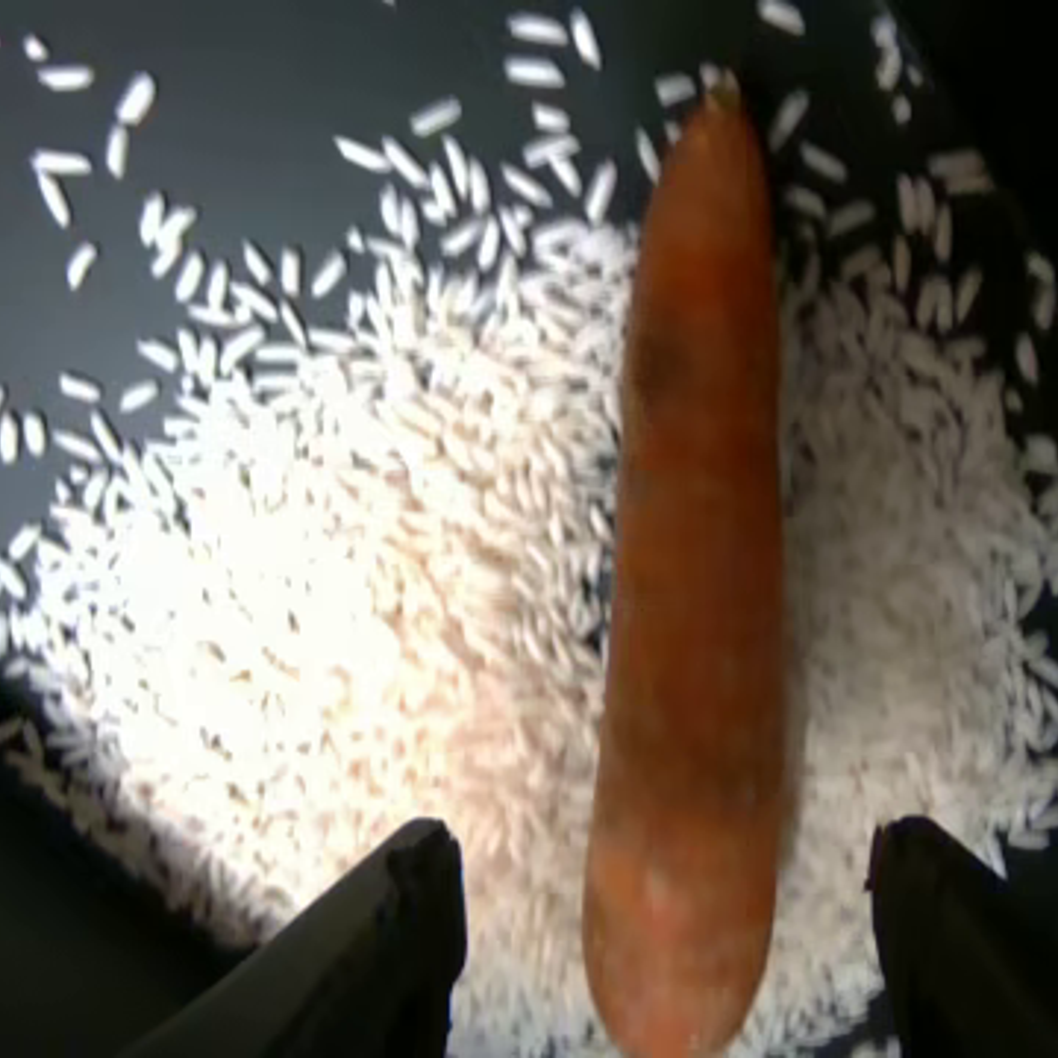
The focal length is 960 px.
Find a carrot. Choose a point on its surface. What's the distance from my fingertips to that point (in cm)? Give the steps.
Where the fingertips would meet: pixel (649, 868), depth ≈ 9.5 cm
Carrot: pixel (695, 724), depth ≈ 11.8 cm
Ahead = object depth - fingertip depth = 11.8 - 9.5 = 2.3 cm
Right of the fingertips ≈ 0.5 cm
Down from the fingertips ≈ -1.0 cm
Total distance = sqrt(ahead^2 + right^2 + down^2) = sqrt(2.3^2 + 0.5^2 + (-1.0)^2) = 2.6 cm
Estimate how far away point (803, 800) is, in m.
0.150
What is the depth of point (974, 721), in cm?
14.7
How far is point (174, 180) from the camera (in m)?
0.119
